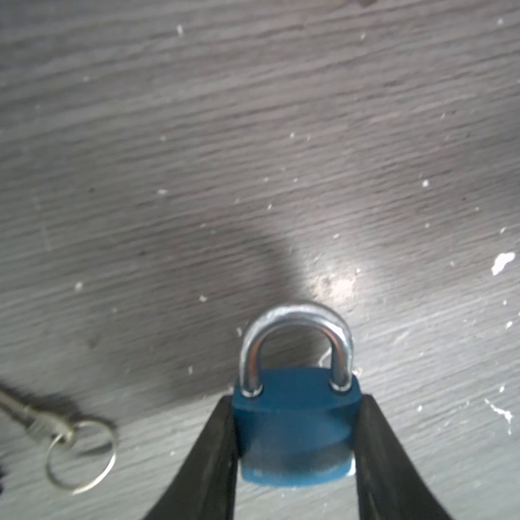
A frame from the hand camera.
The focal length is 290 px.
From the TCP, which is closer: the small blue padlock @ 294,431 or the loose key @ 15,405? -> The small blue padlock
